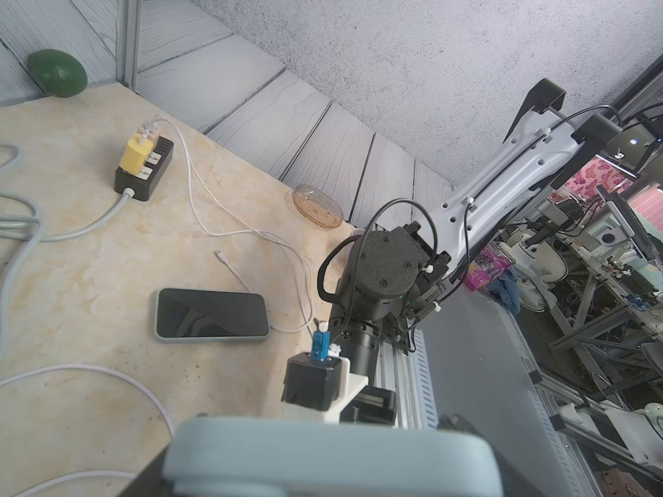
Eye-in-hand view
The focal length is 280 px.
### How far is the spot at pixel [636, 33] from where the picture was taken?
582 mm or so.

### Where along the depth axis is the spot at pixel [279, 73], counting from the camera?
It's roughly 646 mm from the lens.

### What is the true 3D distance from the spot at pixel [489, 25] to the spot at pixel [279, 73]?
Close to 437 mm.

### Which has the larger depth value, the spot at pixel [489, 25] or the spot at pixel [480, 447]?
It would be the spot at pixel [489, 25].

